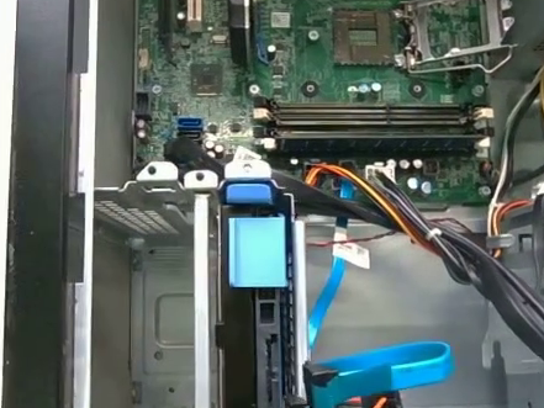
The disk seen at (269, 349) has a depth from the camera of 0.18 m.
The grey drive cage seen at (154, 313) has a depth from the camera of 0.33 m.
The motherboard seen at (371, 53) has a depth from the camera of 0.35 m.
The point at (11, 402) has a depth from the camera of 0.15 m.
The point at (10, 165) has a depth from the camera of 0.17 m.
